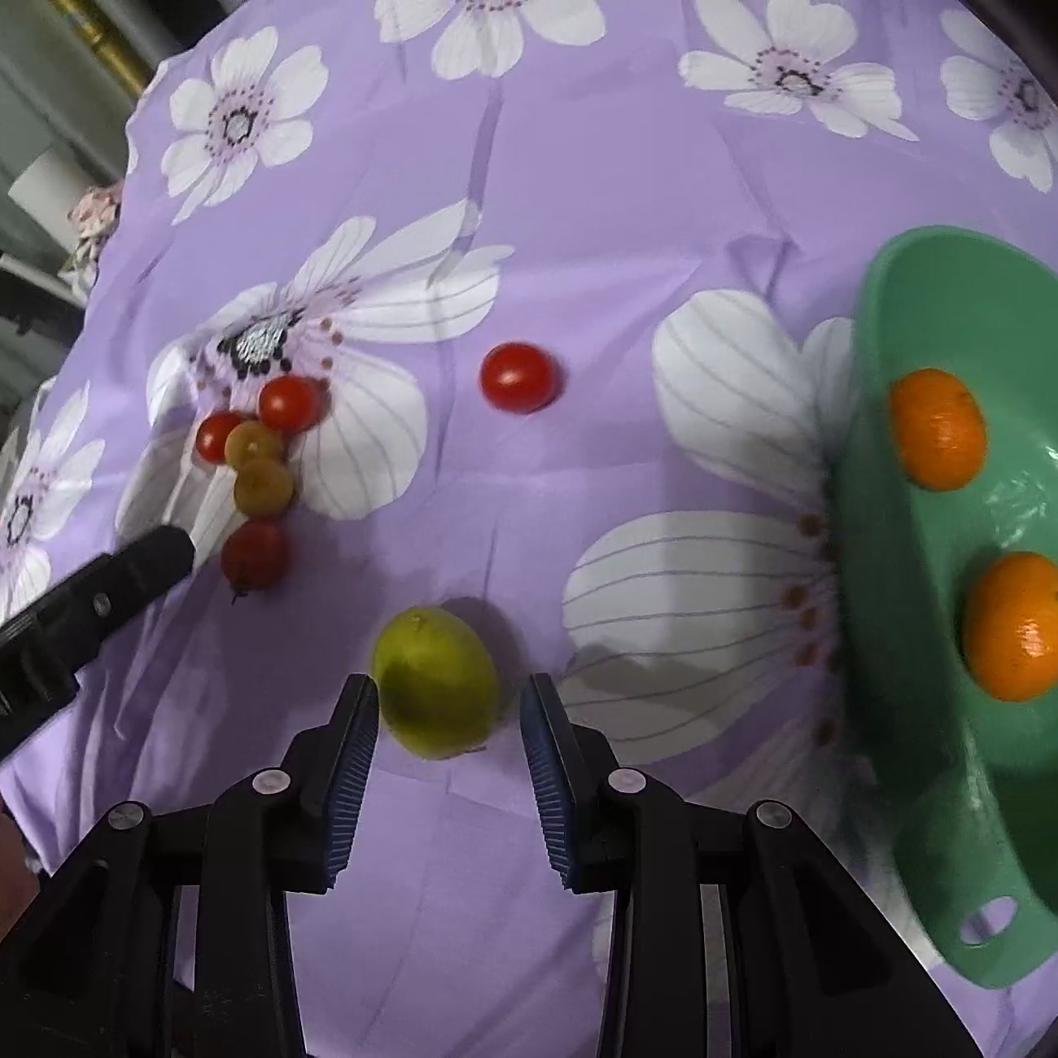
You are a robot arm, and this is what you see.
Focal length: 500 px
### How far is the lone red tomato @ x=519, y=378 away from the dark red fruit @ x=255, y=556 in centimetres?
11.7 centimeters

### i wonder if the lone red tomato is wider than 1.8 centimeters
yes

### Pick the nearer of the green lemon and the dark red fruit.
the green lemon

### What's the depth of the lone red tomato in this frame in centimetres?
16.9 centimeters

